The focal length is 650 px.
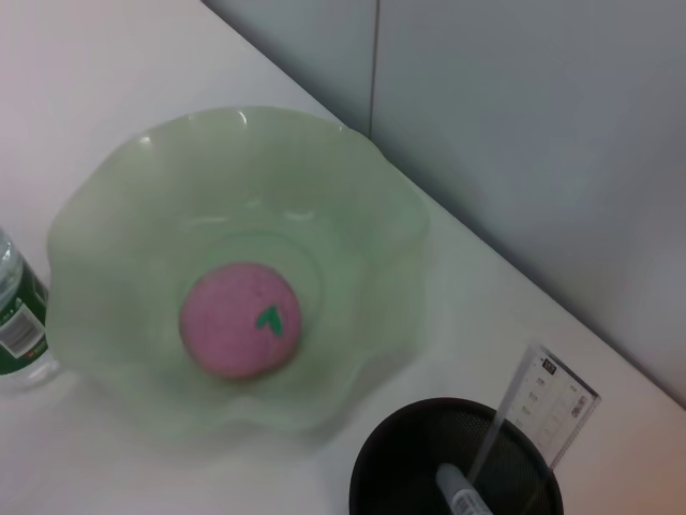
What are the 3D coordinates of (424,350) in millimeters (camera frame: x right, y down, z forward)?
(45, 55, 393)

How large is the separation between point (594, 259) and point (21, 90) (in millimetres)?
425

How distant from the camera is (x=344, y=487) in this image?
35.1 centimetres

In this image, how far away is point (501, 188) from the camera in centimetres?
40.5

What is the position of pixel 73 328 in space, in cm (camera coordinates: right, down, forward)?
(-14.6, 3.7, 34.5)

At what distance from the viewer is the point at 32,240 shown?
425 mm

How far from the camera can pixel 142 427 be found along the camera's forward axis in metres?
0.36

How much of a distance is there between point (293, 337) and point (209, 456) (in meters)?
0.08

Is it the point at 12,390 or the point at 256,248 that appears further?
the point at 256,248

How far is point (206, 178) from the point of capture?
421 mm

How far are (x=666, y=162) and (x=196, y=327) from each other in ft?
0.80

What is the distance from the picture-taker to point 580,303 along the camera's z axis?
1.342ft

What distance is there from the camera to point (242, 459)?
357 mm

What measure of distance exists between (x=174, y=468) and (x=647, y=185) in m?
0.28

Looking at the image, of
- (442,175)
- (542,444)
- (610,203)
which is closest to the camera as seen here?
(542,444)

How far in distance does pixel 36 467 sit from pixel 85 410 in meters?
0.04

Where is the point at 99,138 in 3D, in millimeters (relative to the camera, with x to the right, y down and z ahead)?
(-181, -87, 471)

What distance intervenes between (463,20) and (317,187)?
0.450 feet

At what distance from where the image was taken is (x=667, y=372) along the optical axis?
0.38 m

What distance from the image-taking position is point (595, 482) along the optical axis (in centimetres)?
35.6

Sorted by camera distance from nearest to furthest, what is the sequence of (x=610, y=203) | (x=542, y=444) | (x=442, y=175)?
(x=542, y=444) < (x=610, y=203) < (x=442, y=175)

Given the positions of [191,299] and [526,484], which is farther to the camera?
[191,299]

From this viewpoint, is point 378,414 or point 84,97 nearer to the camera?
point 378,414
